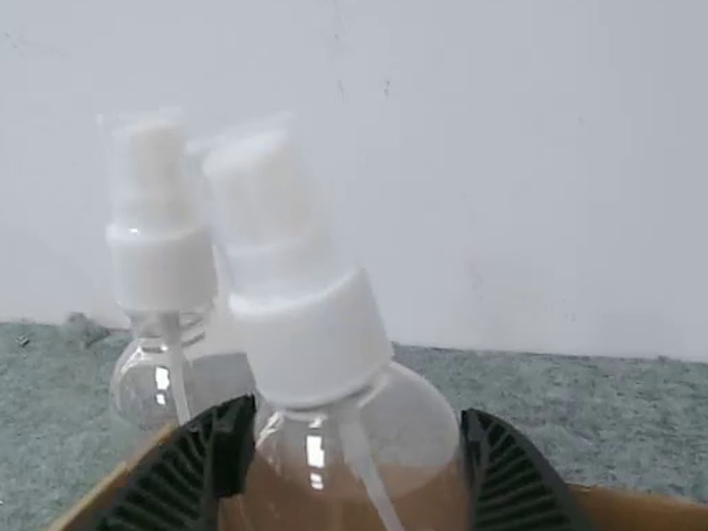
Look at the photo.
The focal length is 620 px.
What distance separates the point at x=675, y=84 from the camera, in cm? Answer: 23.0 cm.
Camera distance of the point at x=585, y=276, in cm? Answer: 27.1 cm.
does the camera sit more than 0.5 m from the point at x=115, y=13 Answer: No.
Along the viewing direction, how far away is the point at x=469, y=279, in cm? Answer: 29.2 cm.
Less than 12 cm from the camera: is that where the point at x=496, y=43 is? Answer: No.
